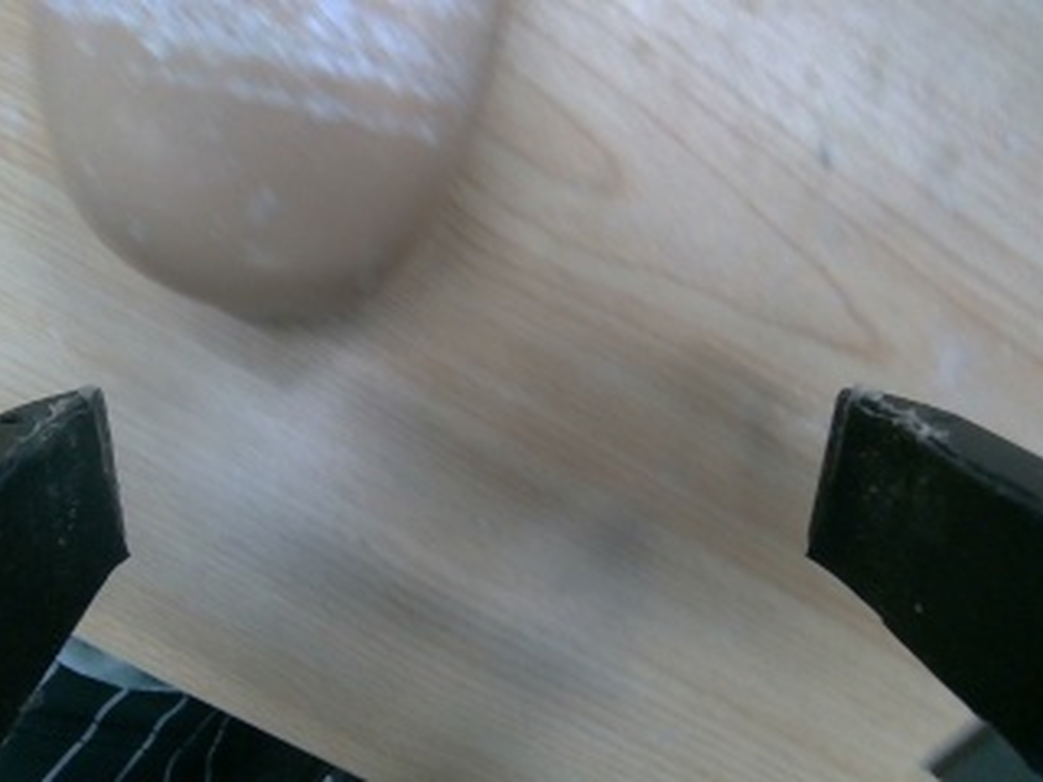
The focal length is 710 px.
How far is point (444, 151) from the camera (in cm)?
8.5
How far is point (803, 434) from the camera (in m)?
0.114
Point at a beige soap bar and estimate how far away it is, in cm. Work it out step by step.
Pixel: (262, 122)
Endpoints: (60, 159), (457, 159)
Span in the image = 457 - 60 = 397 px
Real span ~ 4.9 cm
Distance from the camera = focal length * real span / span in the image = 710 * 4.9 / 397 = 8.8 cm
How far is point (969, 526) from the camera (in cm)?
6.6
